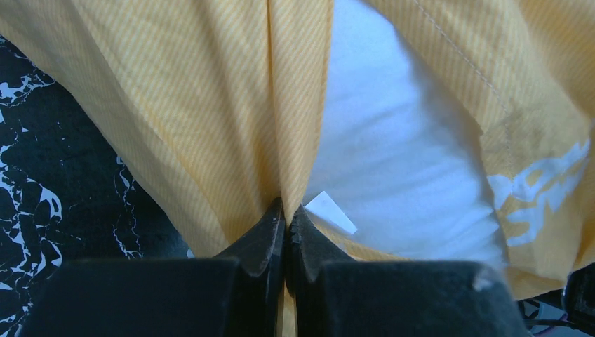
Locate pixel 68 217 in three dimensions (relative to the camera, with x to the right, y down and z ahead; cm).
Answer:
(-18.0, 3.7, 24.1)

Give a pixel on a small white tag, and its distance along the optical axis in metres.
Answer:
(330, 211), 0.143 metres

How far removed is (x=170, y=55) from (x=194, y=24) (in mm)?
15

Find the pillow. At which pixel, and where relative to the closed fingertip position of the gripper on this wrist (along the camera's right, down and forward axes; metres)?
(400, 161), offset (0.050, -0.022, -0.016)

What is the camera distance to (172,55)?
114 mm

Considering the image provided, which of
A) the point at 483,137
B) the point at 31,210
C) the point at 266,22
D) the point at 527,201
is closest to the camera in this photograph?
the point at 266,22

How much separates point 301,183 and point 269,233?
0.085 feet

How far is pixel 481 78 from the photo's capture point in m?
0.114

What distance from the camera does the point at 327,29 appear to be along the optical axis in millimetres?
111

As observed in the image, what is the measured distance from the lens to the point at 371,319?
0.097ft

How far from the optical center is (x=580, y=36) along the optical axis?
0.129 meters

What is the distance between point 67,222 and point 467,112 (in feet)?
0.939

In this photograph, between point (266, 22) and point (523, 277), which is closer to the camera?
point (266, 22)

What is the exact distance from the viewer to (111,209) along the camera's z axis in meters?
0.252

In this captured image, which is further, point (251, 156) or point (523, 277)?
point (523, 277)

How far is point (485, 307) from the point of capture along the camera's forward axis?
0.030 meters

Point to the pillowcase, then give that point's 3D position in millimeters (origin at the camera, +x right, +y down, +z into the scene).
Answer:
(196,105), at (-38, -26, 120)

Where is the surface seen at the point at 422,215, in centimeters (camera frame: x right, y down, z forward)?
(6.2, 2.1, 14.5)

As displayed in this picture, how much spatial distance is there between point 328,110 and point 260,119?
2.7 centimetres

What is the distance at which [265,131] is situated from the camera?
11.8 cm
